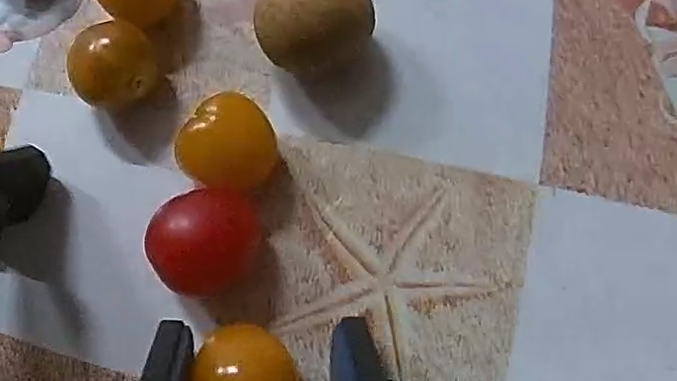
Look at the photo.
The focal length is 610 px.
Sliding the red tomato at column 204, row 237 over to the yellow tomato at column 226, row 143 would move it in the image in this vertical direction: up.
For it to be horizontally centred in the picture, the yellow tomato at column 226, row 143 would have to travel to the right.
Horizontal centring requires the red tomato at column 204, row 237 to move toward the right.
